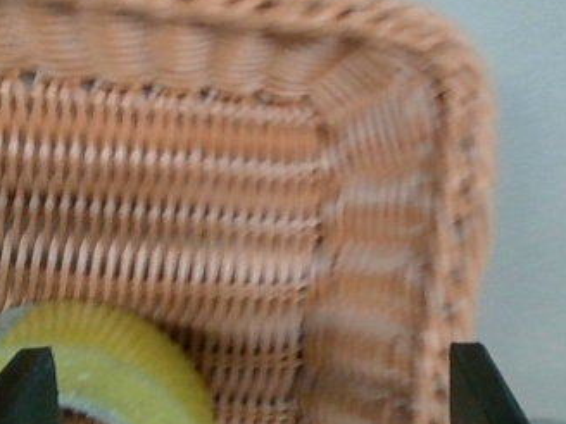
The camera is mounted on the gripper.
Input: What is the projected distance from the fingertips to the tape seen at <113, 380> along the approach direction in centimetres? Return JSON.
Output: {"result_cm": 3.0}
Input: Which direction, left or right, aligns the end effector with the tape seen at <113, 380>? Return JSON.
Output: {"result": "left"}
